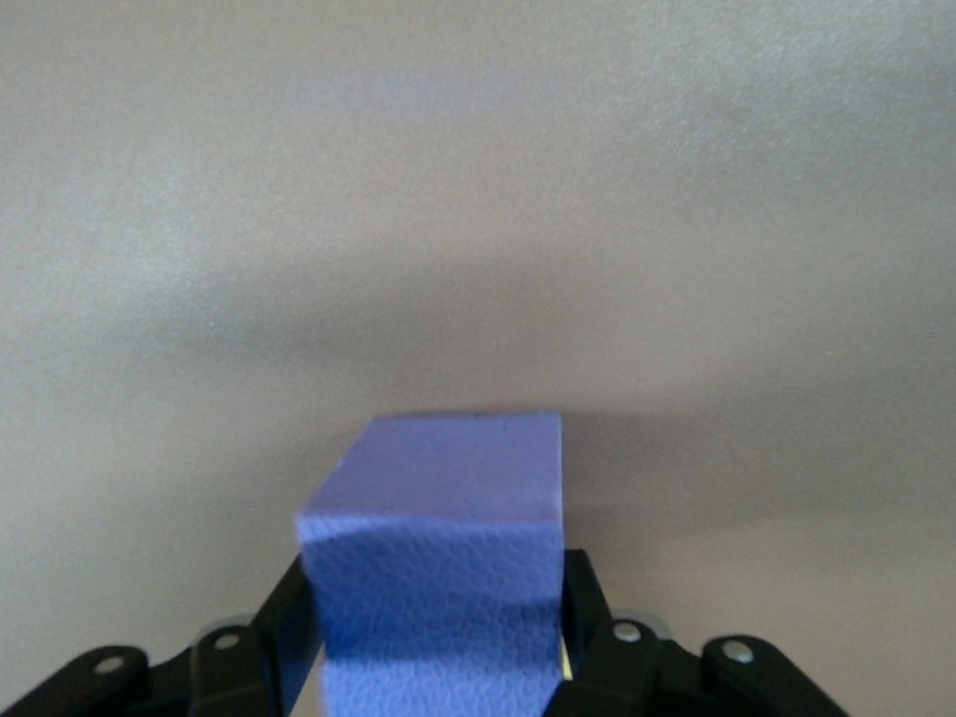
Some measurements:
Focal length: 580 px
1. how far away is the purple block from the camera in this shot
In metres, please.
0.126 metres
